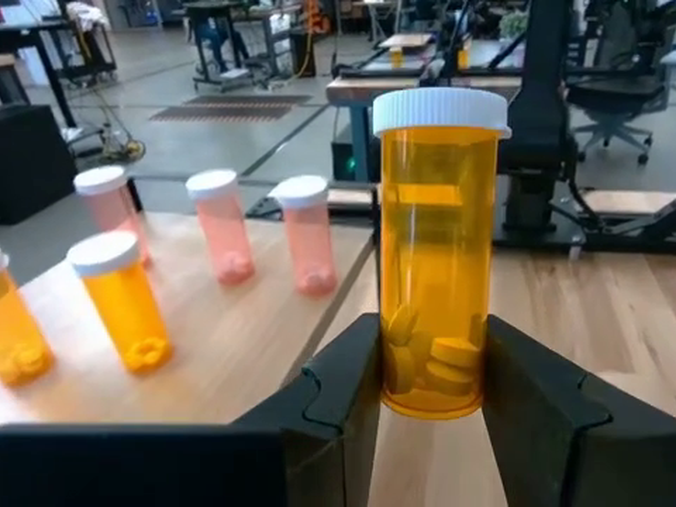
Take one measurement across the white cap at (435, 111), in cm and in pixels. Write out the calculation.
Real size ~ 2.6 cm
Edge pixels: (374, 110), (506, 113)
Size in the image = sqrt((506 - 374)**2 + (113 - 110)**2) = 132 px
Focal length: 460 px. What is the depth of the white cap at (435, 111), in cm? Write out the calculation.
Distance = focal length * real size / size in the image = 460 * 2.6 / 132 = 9.1 cm
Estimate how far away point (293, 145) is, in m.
3.551
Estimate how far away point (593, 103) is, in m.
2.490
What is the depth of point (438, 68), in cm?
147.2
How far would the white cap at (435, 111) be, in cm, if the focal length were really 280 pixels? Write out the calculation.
Distance = focal length * real size / size in the image = 280 * 2.6 / 132 = 5.5 cm
